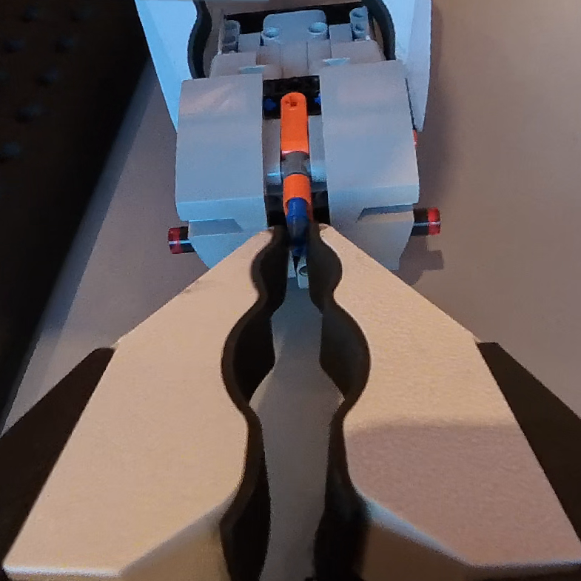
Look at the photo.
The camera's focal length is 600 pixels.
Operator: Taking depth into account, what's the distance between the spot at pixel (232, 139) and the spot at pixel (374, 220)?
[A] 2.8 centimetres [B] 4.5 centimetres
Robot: B
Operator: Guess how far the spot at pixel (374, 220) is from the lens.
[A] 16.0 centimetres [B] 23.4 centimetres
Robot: A
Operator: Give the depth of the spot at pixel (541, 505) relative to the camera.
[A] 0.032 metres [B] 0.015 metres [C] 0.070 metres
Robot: C
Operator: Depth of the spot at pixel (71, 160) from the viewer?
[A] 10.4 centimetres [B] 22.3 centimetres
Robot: B
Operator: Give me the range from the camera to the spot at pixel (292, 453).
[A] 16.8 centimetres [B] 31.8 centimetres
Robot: A
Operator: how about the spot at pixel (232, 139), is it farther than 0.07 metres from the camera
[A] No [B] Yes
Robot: B
